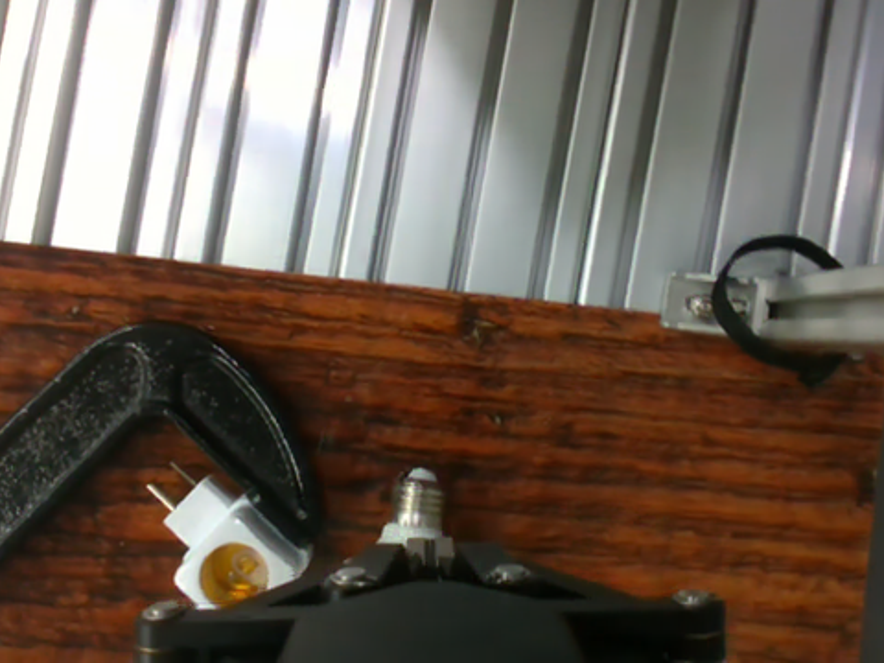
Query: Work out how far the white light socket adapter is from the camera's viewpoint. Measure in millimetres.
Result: 368 mm.
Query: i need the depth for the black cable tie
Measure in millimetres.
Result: 386 mm.
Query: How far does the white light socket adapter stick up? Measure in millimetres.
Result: 42 mm.
